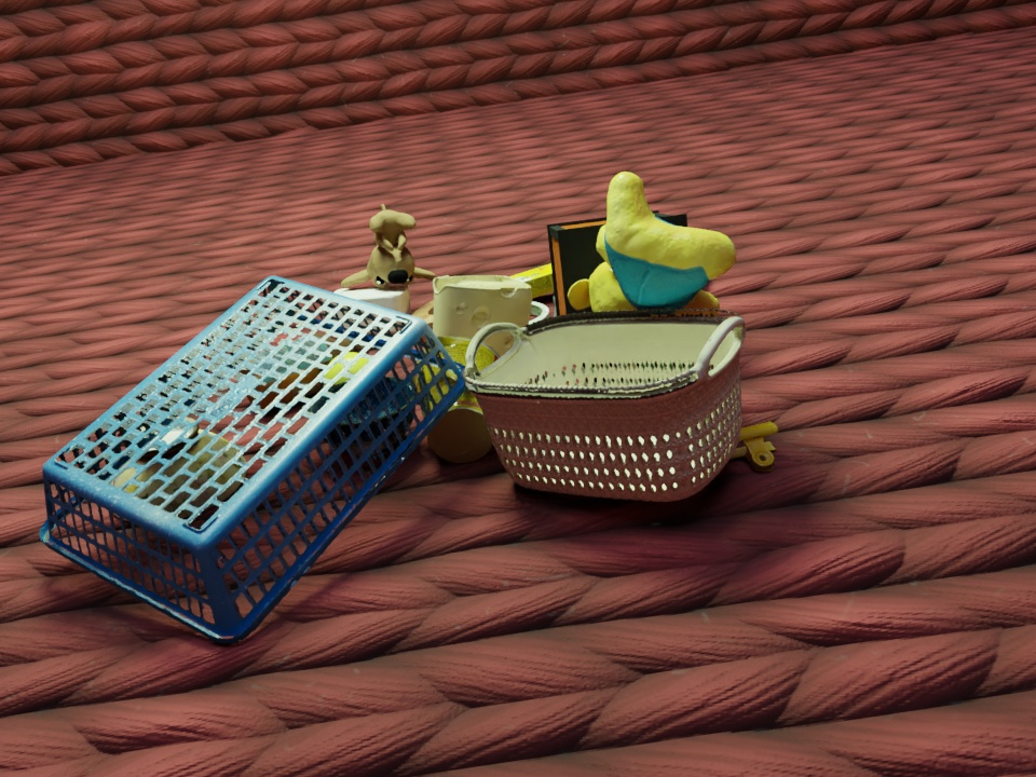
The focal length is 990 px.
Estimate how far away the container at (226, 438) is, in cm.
91.0
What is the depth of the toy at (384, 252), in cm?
134.3
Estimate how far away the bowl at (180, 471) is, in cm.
101.7
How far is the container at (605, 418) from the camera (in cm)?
90.2
